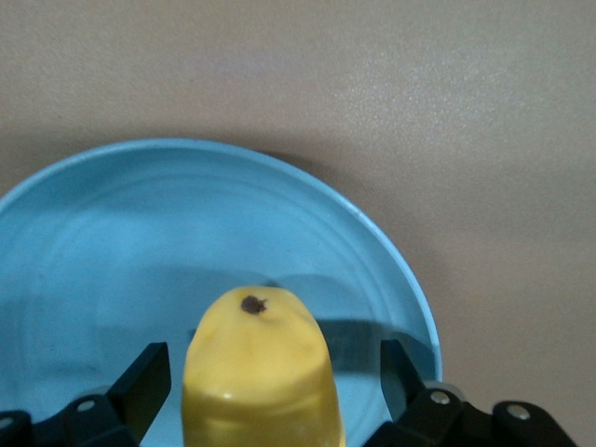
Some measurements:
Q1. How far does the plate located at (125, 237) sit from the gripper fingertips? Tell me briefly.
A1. Around 3.3 inches, I'd say.

